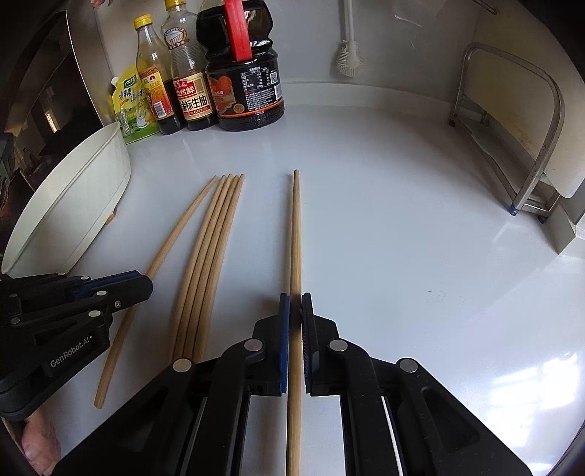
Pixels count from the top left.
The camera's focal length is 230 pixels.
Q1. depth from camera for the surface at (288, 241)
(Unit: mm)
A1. 163 mm

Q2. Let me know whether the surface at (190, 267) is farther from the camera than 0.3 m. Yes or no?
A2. no

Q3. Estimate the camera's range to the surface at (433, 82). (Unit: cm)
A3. 23.5 cm

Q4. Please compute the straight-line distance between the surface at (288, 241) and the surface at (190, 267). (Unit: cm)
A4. 7.5 cm

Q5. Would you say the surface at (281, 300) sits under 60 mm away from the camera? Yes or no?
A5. no

